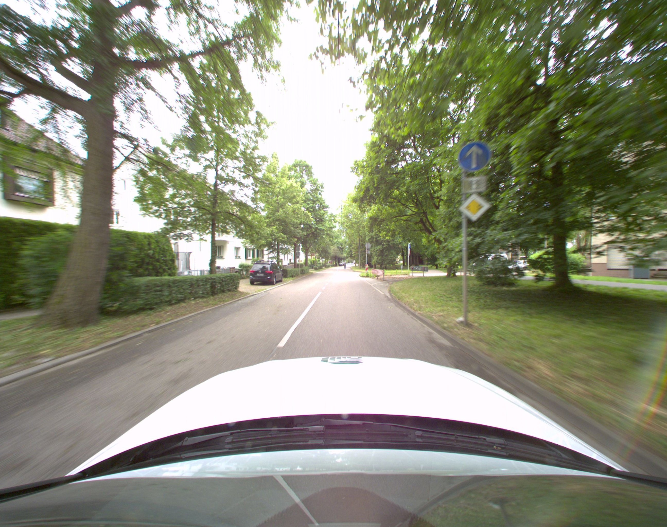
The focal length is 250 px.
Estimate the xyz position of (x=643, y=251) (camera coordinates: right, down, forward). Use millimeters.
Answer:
(4663, -157, 3813)

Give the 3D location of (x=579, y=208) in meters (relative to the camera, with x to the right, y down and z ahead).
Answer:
(5.46, -1.19, 5.66)

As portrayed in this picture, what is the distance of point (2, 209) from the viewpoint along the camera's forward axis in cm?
1083

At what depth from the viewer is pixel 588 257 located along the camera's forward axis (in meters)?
5.45

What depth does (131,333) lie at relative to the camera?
17.4ft

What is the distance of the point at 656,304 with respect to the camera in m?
6.24

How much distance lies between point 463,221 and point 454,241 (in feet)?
4.24

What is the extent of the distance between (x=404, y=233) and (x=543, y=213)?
16.7 meters

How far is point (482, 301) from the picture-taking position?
734 centimetres

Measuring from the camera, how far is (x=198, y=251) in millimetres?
21210

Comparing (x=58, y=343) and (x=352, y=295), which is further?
(x=352, y=295)

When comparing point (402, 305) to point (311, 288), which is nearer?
point (402, 305)

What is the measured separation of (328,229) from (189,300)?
24.9 meters

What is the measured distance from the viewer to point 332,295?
11826mm

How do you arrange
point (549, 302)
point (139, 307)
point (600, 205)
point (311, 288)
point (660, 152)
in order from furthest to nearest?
point (311, 288) > point (549, 302) > point (139, 307) > point (600, 205) > point (660, 152)

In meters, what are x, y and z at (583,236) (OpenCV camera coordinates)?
(10.48, -1.09, 10.65)

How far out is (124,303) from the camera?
6.47 m

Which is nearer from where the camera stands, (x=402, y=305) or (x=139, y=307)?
(x=139, y=307)

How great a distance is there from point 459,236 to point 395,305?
124 inches

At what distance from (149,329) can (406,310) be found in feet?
22.5

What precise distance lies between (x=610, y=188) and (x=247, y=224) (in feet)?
43.8

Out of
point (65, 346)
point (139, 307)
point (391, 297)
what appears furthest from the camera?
point (391, 297)

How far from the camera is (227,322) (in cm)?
665
